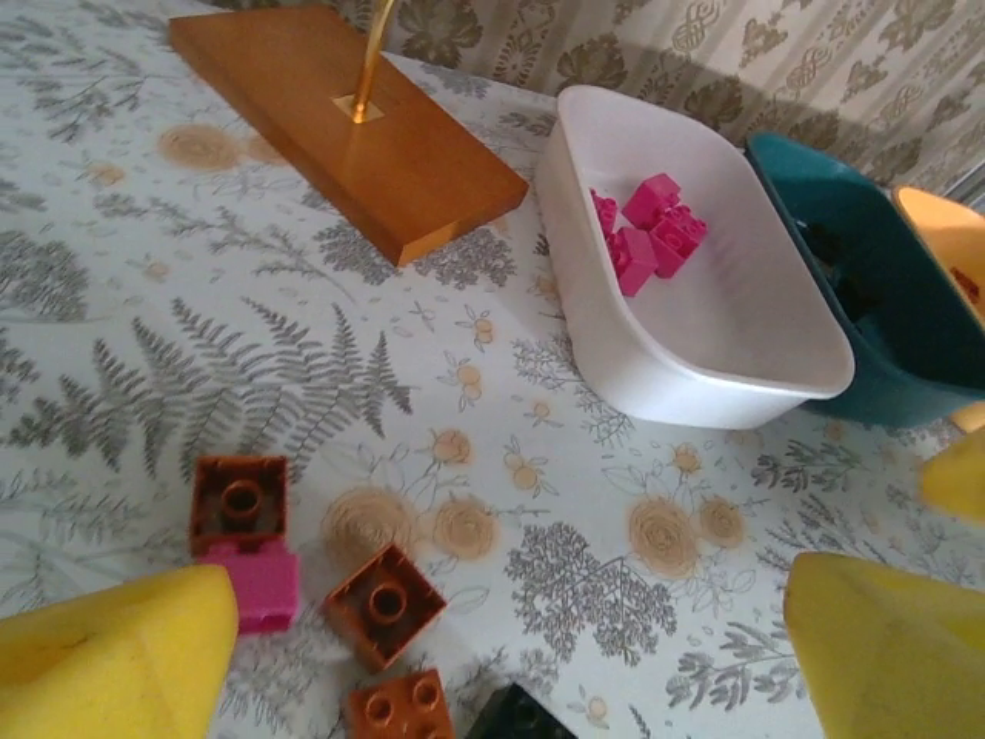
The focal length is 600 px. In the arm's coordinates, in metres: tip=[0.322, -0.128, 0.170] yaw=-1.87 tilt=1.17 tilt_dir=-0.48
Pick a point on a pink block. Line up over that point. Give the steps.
Pink block: pixel (254, 585)
Spot straight below the gripper: (354, 723)
Error right in the picture ≈ -0.039 m
Error up in the picture ≈ 0.035 m
Picture right, in the arm's axes = (cos(yaw), sin(yaw)) = (cos(-1.87), sin(-1.87)) = (-0.295, -0.956)
Picture up, in the arm's axes = (-sin(yaw), cos(yaw)) = (0.956, -0.295)
Move = error right × picture right + error up × picture up = -0.039 × (-0.295, -0.956) + 0.035 × (0.956, -0.295) = (0.045, 0.027) m
Target = tip + move = (0.322, -0.128) + (0.045, 0.027) = (0.367, -0.101) m
Length of the move = √(0.045² + 0.027²) = 0.052 m
Lined up to begin with (within 0.02 m)? 0.052 ≥ 0.02, so no
